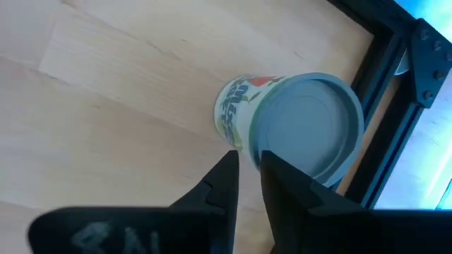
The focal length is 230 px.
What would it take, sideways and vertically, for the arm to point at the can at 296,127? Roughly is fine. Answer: right by 1 inch / up by 0 inches
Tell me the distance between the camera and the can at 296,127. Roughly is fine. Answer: 5 inches
